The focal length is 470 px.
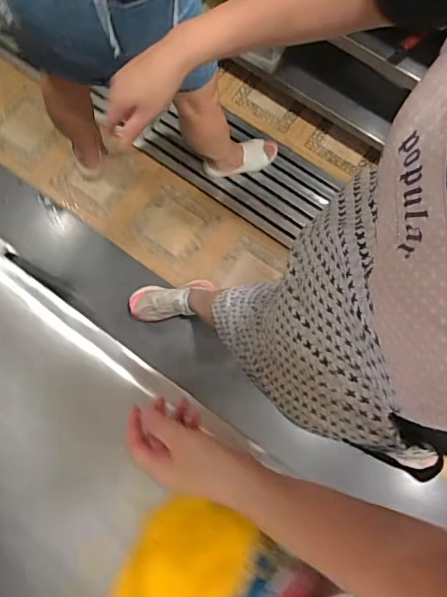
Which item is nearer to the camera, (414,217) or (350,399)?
(414,217)

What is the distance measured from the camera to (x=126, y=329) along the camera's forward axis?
1.36 metres

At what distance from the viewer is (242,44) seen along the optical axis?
427 mm

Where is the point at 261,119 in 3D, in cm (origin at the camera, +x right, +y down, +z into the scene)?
(12.1, -58.8, 144.0)

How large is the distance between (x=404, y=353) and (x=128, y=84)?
1.285 ft

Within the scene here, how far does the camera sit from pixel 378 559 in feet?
1.24

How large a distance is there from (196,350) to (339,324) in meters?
1.00

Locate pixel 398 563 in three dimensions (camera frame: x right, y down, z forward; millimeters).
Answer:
(125, 182, 376)

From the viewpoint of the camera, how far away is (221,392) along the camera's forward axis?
52.90 inches

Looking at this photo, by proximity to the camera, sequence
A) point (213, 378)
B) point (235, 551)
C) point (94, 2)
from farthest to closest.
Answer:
point (213, 378) > point (94, 2) > point (235, 551)

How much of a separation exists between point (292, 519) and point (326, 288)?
0.595 feet

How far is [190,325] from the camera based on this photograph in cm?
141.9

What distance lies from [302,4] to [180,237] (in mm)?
1027

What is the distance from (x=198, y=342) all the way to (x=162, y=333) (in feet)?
0.35

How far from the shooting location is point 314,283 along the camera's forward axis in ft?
1.46

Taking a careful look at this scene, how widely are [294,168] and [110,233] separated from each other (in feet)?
2.00

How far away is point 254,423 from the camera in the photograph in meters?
1.30

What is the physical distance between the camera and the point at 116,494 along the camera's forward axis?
0.63 meters

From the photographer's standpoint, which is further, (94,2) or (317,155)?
(317,155)

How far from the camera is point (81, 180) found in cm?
139.3

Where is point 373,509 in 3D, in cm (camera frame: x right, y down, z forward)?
(12.0, 16.3, 41.6)

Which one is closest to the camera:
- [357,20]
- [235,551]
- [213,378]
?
[357,20]

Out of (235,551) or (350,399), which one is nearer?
(350,399)
